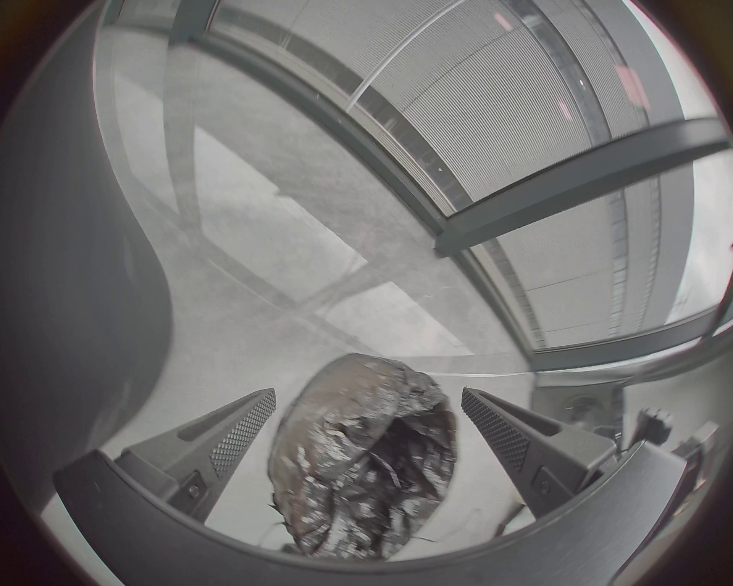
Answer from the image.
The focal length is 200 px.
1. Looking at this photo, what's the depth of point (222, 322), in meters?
around 0.302 meters
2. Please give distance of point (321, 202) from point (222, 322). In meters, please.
around 0.369 meters
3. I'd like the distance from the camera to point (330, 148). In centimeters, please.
around 54.7 centimeters
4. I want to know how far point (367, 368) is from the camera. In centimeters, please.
around 18.7 centimeters
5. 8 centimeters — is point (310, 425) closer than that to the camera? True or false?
false
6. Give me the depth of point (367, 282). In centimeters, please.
around 51.6 centimeters
